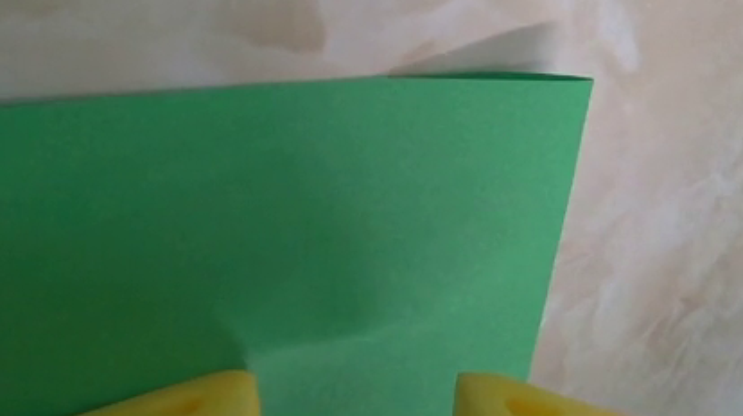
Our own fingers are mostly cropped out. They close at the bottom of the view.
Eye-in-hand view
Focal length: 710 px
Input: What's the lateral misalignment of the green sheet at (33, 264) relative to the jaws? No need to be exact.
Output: 0.03 m to the left.
